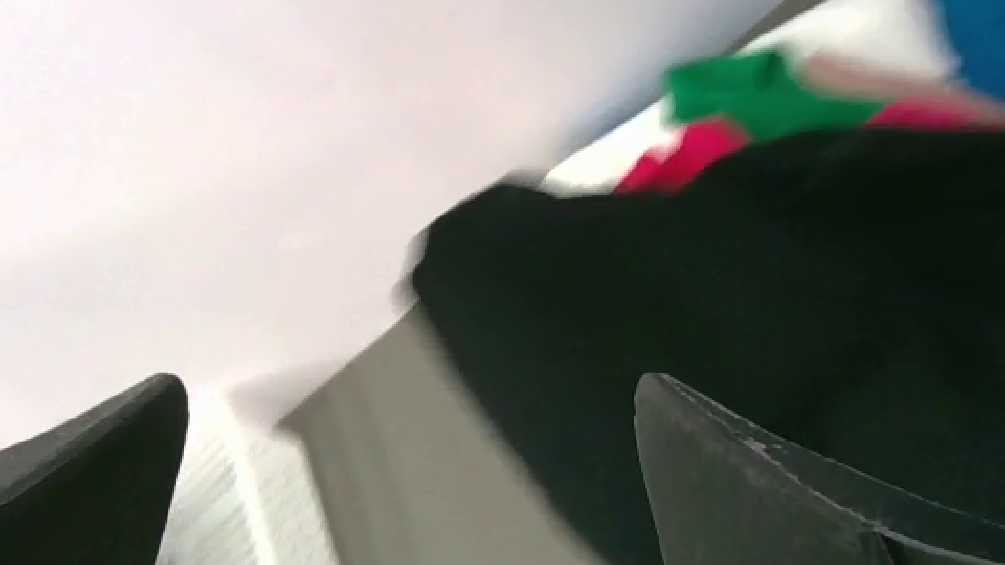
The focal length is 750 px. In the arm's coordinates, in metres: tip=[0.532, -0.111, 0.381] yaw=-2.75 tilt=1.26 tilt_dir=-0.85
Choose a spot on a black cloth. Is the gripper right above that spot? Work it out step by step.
Black cloth: at (839, 284)
Where the gripper would land: (898, 443)
Gap right in the image ≈ 0.037 m (measured in the arm's xy plane; from this camera angle, the point appears left of the landing spot)
Gap up in the image ≈ 0.043 m
Image right, in the arm's axes = (cos(yaw), sin(yaw)) = (cos(-2.75), sin(-2.75)) = (-0.924, -0.382)
Image up, in the arm's axes = (-sin(yaw), cos(yaw)) = (0.382, -0.924)
Move = gap right × image right + gap up × image up = 0.037 × (-0.924, -0.382) + 0.043 × (0.382, -0.924) = (-0.018, -0.054) m
New position = tip + move = (0.532, -0.111) + (-0.018, -0.054) = (0.514, -0.165) m
Length of the move = √((-0.018)² + (-0.054)²) = 0.057 m
Lined up (within 0.02 m)? 0.057 ≥ 0.02, so no
